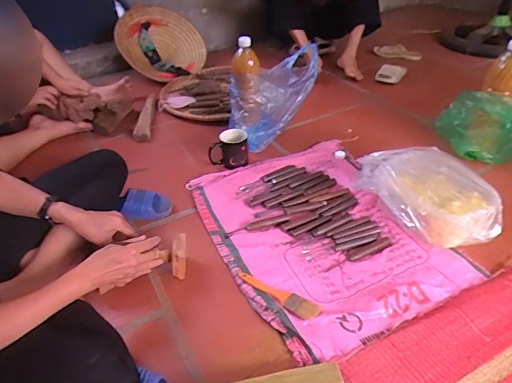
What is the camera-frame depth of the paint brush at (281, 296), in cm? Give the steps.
Edge pixels: (237, 274), (318, 314)
Actual size parallel to the image plane ≈ 18.2 cm
Size in pixels = sqrt((318 - 237)^2 + (314 - 274)^2) = 90 px
Focal length ≈ 390 px
Distance from the camera = focal length * actual size / size in pixels = 390 * 18.2 / 90 = 78.9 cm
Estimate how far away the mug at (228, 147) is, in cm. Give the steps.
Edge pixels: (229, 128), (229, 169)
Actual size parallel to the image plane ≈ 11.9 cm
Size in pixels = 169 - 128 = 41 px
Distance from the camera = focal length * actual size / size in pixels = 390 * 11.9 / 41 = 113.2 cm
